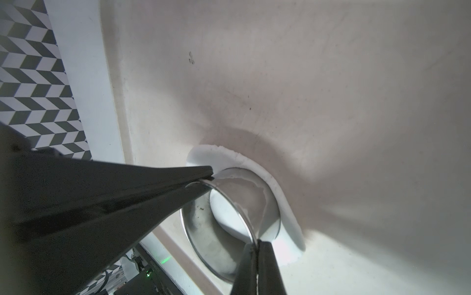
Relative to the hand, does the flattened white dough at (x=285, y=209) fall on the left or right? -> right
Tell me whether the flattened white dough at (x=285, y=209) is above or below the gripper axis in the wrist view, and how far. -> 8 mm up
How far must you still advance to be level with the flattened white dough at (x=285, y=209)? -> 19 mm
